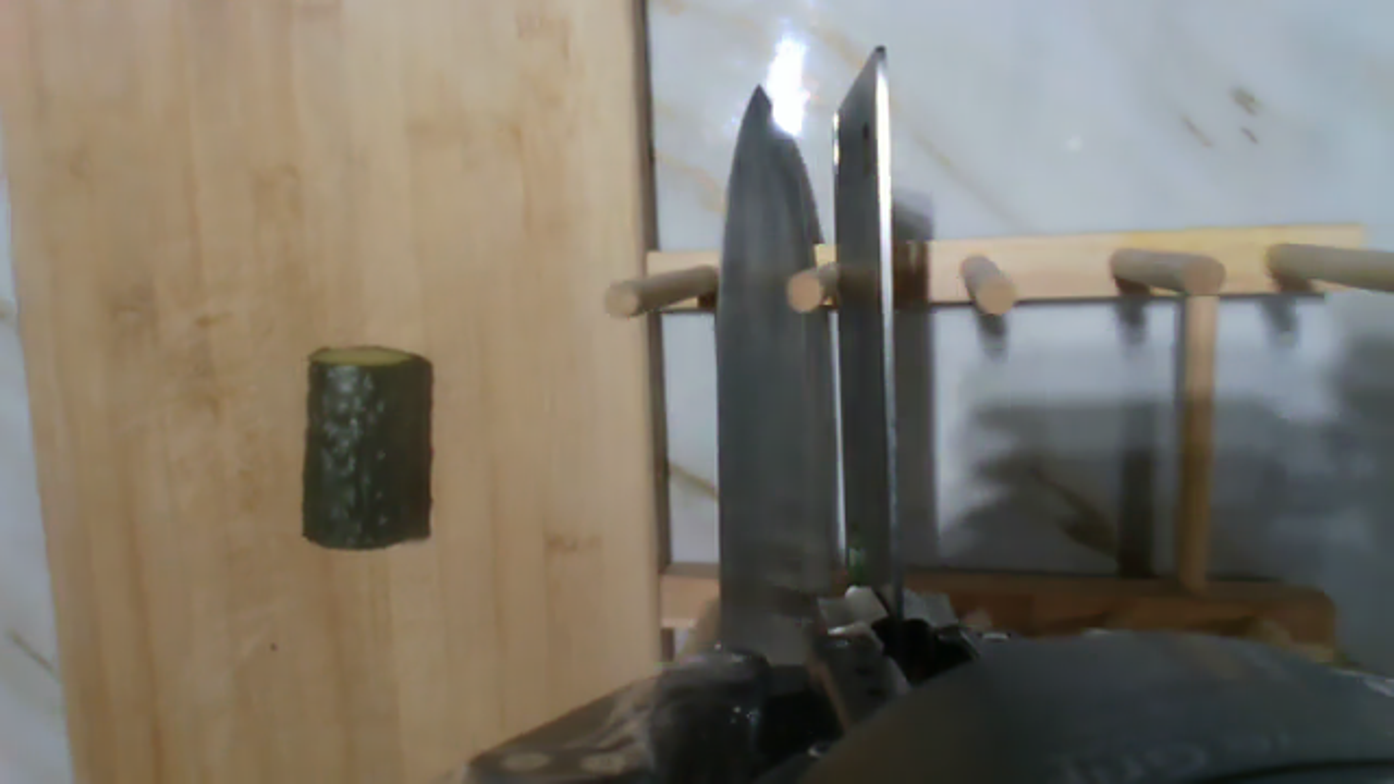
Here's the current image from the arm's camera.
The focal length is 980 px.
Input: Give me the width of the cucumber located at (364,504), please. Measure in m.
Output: 0.040 m.
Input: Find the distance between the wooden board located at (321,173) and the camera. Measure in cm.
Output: 33.7 cm.
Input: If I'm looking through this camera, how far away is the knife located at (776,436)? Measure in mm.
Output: 308 mm.
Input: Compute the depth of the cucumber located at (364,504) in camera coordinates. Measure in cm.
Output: 31.8 cm.
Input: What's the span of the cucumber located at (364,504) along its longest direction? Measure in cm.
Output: 6.6 cm.
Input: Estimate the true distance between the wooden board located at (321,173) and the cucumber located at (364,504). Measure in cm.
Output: 11.4 cm.
